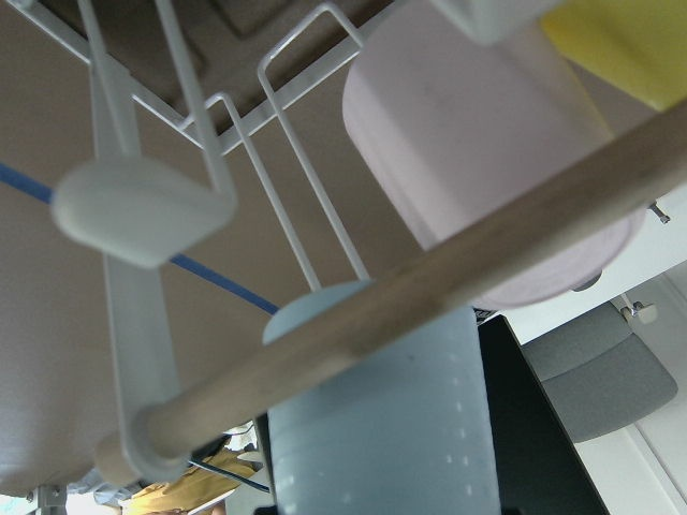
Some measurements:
- lens-to-surface at (29, 219) distance: 266 mm
- the surface at (626, 464) or the surface at (331, 100) farther away: the surface at (626, 464)
- depth reading for the surface at (67, 337): 359 mm
- distance from the surface at (349, 102) to the surface at (29, 219): 198 mm
- the surface at (453, 243)/the surface at (349, 102) closer to camera: the surface at (453, 243)
- sensor-to-surface at (101, 29) distance: 202 mm
- range the surface at (331, 100) to the surface at (101, 29): 113 mm
- dist the surface at (67, 337) to the surface at (626, 464): 2160 mm
